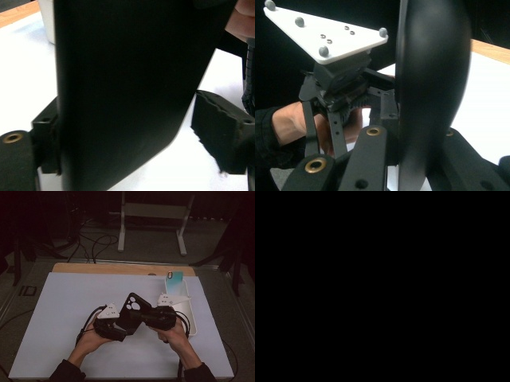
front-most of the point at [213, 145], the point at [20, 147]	the point at [20, 147]
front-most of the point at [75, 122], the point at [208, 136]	the point at [75, 122]
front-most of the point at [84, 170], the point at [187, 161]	the point at [84, 170]
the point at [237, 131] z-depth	7.2 centimeters
